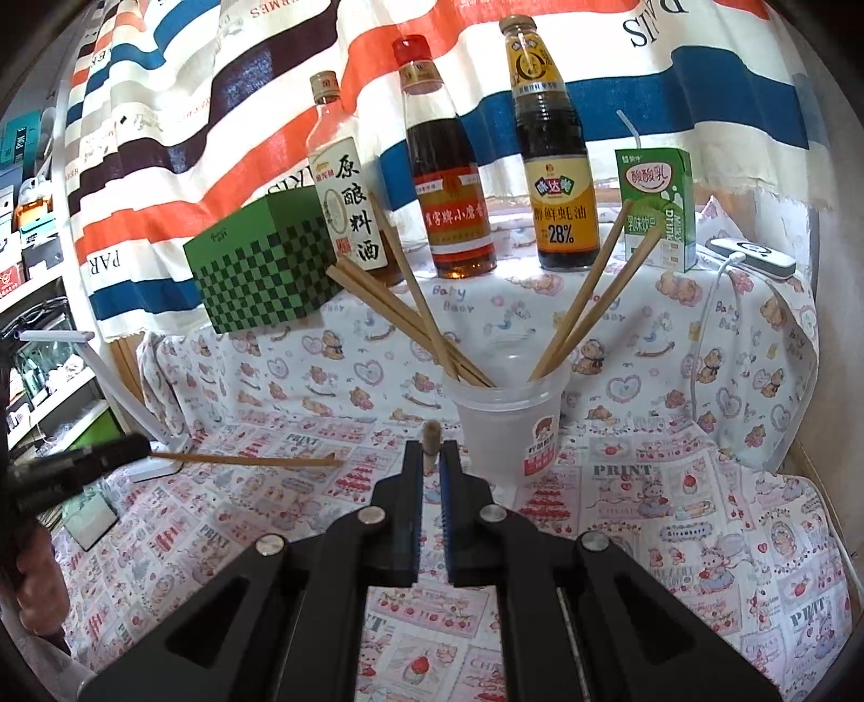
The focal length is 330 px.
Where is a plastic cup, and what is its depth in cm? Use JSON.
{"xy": [511, 420], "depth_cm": 21.4}
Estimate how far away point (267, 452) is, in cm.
36.5
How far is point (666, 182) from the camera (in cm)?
18.7
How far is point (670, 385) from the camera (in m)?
0.255
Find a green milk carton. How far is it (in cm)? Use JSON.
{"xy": [655, 179], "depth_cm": 19.4}
